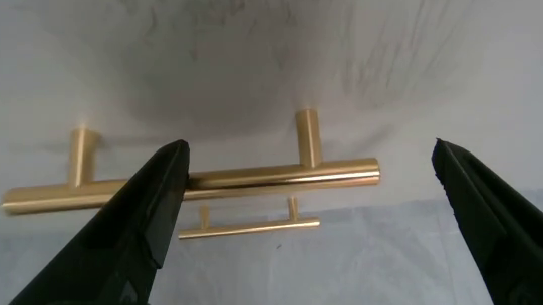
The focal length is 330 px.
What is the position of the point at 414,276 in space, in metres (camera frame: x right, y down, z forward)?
(0.231, 0.200, 0.514)

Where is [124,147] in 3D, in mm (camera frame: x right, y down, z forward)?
(-69, -2, 159)

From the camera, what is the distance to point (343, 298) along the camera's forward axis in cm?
50.5

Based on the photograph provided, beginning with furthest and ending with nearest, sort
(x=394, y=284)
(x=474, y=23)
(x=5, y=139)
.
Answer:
(x=394, y=284), (x=5, y=139), (x=474, y=23)

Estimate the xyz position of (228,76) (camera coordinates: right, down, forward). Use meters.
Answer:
(-0.015, -0.026, 0.114)

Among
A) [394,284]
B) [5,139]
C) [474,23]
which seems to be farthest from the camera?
[394,284]

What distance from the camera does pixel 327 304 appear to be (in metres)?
0.502

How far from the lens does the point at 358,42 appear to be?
10.3cm

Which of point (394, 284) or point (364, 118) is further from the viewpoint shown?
point (394, 284)

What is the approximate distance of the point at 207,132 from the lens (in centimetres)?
15.0

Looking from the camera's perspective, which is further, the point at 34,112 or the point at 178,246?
the point at 178,246

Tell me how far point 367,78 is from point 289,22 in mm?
40

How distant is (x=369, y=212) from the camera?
21.41 inches

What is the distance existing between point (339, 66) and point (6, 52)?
102 mm

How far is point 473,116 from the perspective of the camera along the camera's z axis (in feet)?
0.527

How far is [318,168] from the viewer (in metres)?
0.131

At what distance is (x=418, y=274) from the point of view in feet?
1.686

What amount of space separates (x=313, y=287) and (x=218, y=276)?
151 millimetres

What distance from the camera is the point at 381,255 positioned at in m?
0.524

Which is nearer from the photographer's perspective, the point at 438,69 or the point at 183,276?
the point at 438,69

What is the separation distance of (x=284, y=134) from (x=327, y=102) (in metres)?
0.032

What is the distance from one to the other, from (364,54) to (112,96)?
0.089 meters

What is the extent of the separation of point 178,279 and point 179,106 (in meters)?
0.458
